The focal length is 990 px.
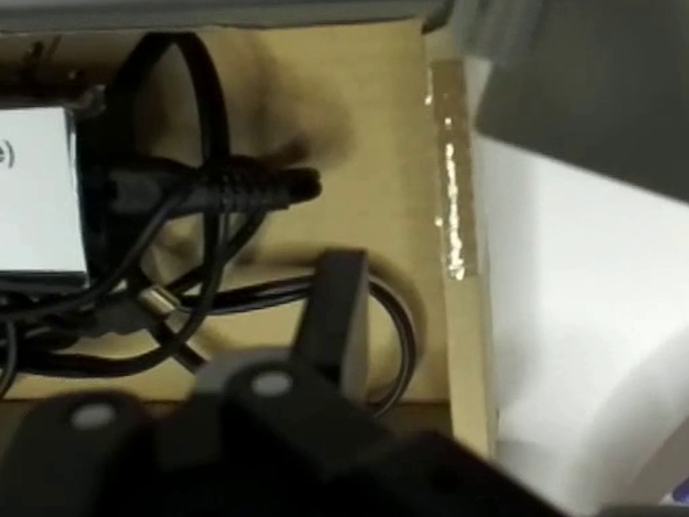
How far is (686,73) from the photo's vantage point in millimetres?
114

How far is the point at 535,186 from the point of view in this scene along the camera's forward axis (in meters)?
0.264

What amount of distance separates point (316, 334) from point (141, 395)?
19.0 cm

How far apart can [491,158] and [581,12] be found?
15.0 cm

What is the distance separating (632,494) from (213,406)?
0.205 meters

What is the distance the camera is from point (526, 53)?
0.117 meters

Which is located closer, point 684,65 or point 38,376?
point 684,65

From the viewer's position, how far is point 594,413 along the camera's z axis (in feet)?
0.938

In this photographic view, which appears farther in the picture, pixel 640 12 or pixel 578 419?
pixel 578 419

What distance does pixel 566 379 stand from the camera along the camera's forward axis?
0.284 m

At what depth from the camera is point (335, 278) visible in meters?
0.144

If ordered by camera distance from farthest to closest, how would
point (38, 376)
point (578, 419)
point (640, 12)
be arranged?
point (38, 376) → point (578, 419) → point (640, 12)

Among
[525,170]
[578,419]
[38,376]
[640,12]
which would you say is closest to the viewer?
[640,12]

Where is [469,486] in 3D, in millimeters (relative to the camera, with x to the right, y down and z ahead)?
(12, 21, 92)

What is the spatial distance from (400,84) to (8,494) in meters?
0.179

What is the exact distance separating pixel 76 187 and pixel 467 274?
0.093 m

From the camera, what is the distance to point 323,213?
0.277 metres

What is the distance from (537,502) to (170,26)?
167mm

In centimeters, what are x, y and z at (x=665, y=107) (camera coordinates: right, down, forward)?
(3.9, -1.8, 11.7)

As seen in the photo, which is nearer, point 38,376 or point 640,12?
point 640,12

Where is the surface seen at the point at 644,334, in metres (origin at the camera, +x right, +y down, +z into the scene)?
(0.084, 0.021, 0.274)

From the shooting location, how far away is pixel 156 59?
26.8 cm

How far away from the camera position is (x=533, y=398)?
0.288 m
